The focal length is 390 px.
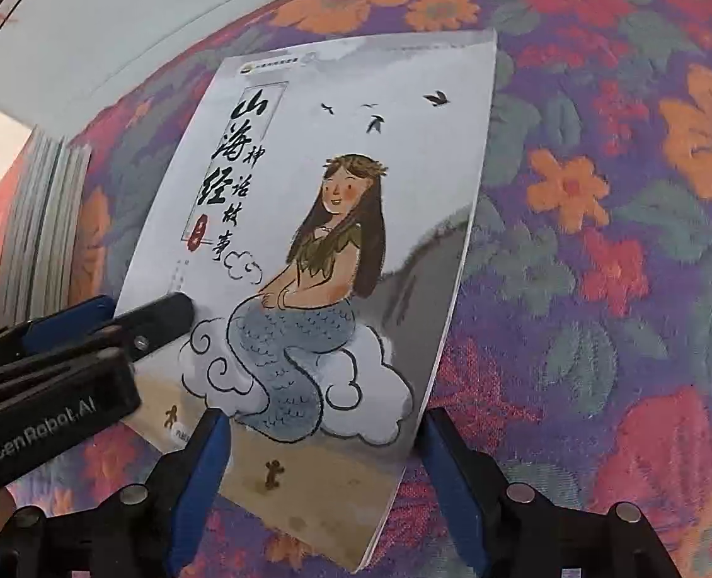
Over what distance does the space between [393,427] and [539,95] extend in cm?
14.0

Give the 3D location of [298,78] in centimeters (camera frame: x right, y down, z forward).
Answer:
(-2.8, -11.2, 18.2)

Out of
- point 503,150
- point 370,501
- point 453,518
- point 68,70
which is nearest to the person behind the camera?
point 453,518

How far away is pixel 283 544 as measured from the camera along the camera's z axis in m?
0.116

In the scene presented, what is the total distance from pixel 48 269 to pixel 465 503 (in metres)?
0.265

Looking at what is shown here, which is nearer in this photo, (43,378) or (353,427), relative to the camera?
(43,378)

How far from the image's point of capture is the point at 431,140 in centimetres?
14.1

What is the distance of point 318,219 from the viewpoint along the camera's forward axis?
0.147 m

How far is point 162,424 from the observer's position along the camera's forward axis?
14.9 centimetres

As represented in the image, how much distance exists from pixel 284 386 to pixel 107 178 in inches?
8.55

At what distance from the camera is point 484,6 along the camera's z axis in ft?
0.520

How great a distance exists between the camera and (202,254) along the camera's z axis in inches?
6.53

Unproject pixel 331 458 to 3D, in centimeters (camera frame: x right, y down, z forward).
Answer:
(-0.7, 5.6, 11.9)

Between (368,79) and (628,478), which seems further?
(368,79)

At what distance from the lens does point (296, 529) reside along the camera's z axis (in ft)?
0.380

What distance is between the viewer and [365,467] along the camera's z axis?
115 mm

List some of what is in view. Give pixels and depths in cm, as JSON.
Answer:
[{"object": "quilted floral cloth", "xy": [631, 225], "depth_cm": 10.7}]

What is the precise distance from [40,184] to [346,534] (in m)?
0.284
